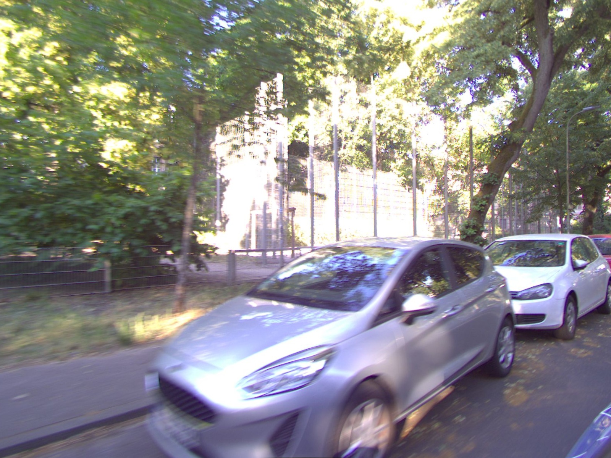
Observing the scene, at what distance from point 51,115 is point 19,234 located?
2111 mm

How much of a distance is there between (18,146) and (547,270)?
1014 centimetres

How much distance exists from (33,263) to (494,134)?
1285 cm

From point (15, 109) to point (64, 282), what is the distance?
3310mm

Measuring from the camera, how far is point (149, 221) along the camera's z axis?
773 cm

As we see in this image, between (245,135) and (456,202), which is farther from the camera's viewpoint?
(456,202)

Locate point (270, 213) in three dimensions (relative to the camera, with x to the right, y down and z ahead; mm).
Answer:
(-1193, -516, 12971)

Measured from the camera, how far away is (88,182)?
305 inches

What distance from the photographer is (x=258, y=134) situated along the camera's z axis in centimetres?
568

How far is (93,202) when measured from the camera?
7.51 metres

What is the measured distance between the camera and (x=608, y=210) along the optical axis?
124ft

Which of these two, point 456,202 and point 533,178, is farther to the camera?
point 533,178

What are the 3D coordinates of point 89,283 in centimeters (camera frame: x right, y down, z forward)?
(-425, 104, 752)

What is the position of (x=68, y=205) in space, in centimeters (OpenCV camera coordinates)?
(-431, -41, 692)

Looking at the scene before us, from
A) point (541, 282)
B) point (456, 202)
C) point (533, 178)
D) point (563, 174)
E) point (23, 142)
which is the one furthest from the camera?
point (533, 178)

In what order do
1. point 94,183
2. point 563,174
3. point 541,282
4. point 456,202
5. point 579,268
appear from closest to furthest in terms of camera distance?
point 541,282 < point 579,268 < point 94,183 < point 456,202 < point 563,174

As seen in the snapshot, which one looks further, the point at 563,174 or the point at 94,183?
the point at 563,174

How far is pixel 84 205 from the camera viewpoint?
7.06 meters

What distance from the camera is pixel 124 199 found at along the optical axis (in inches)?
297

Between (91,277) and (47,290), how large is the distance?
4.21ft

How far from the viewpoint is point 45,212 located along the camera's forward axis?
292 inches

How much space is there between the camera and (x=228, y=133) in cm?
514

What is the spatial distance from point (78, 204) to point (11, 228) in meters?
1.06
